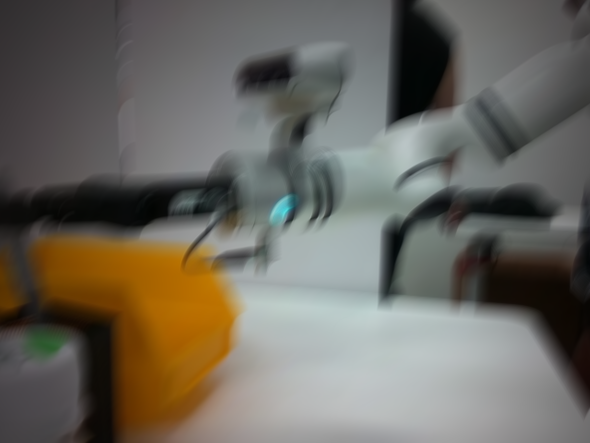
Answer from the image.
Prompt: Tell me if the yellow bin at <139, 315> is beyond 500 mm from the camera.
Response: no

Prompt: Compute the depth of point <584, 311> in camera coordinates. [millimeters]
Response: 2333 mm

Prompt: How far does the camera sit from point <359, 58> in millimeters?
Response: 789 mm

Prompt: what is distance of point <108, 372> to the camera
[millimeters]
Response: 374 mm

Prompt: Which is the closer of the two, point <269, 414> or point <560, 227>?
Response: point <269, 414>

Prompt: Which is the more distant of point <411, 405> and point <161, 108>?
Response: point <161, 108>

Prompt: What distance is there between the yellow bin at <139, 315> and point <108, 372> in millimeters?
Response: 53 mm

